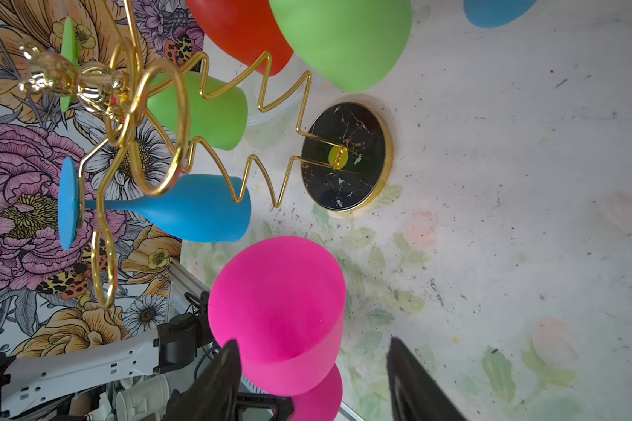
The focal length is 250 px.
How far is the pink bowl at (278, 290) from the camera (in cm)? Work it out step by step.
True size: about 8.0 cm
Edges: (208, 309), (342, 321)
Size in the image = sqrt((342 - 208)^2 + (321 - 309)^2) = 135 px
Distance from the camera = focal length * true size / size in the image = 250 * 8.0 / 135 = 14.8 cm
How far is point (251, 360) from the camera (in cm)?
13.0
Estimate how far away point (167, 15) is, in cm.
66.7
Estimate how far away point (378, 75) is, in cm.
20.8
